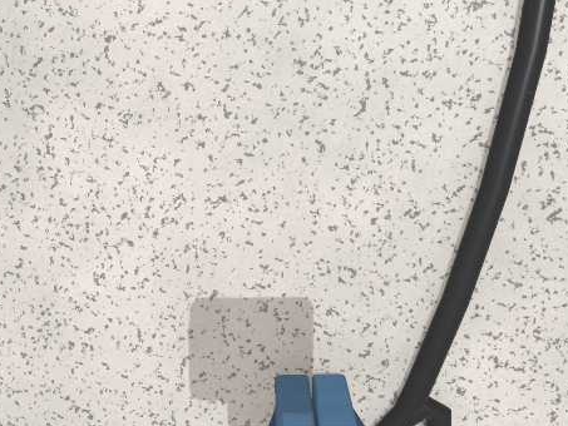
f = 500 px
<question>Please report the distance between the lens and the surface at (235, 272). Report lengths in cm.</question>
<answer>about 14.1 centimeters</answer>
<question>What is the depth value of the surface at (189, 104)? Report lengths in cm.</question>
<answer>about 13.5 centimeters</answer>
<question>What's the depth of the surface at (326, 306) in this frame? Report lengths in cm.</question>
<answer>about 14.0 centimeters</answer>
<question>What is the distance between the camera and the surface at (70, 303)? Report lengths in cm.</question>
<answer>about 14.7 centimeters</answer>
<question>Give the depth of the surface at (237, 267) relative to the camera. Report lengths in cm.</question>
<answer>about 14.1 centimeters</answer>
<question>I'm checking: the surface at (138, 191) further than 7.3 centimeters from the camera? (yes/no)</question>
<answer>yes</answer>
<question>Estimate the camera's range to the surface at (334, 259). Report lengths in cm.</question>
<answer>about 13.8 centimeters</answer>
